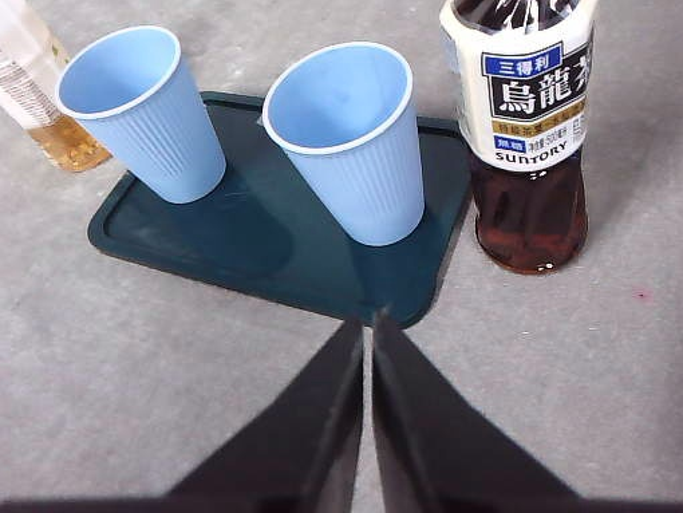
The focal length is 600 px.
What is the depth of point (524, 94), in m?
0.241
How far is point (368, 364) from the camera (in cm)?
33.5
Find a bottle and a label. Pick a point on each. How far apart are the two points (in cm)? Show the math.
Bottle: pixel (518, 16), depth ≈ 22.4 cm
Label: pixel (524, 81), depth ≈ 23.6 cm
Gap across the image ≈ 2.2 cm
Depth gap = 23.6 - 22.4 = 1.2 cm
Total distance = √(gap across the image² + depth gap²) = √(2.2² + 1.2²) = 2.5 cm
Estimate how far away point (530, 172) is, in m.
0.278
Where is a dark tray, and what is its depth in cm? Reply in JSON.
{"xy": [260, 237], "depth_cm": 40.9}
